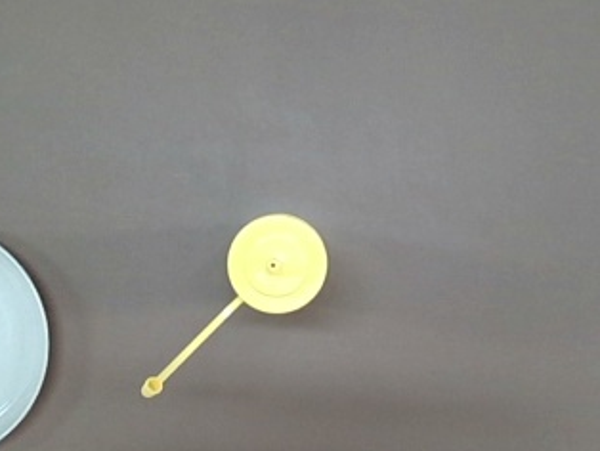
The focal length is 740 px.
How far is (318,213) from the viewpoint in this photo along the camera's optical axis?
623 millimetres

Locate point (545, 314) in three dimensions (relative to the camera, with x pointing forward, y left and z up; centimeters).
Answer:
(62.1, -20.5, -7.5)

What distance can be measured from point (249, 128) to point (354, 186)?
100 mm

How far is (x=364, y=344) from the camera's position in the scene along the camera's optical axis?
0.619 meters

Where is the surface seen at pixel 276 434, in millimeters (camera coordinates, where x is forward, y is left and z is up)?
(615, 20, -177)

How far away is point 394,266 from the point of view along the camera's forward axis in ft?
2.039

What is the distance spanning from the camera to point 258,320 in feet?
2.030

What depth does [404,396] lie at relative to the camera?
61.7 centimetres

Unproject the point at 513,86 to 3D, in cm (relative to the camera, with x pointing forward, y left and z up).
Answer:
(62.8, -17.6, 11.4)

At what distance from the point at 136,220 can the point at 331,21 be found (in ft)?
0.762

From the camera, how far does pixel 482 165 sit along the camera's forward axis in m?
0.625

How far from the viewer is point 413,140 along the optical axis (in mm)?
626

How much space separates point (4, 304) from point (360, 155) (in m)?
0.324

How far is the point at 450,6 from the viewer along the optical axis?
0.630m

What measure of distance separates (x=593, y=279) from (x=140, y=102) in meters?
0.407

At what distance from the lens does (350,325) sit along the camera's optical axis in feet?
2.032

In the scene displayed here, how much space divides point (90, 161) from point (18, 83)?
9.1 cm

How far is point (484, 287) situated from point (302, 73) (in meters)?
0.234
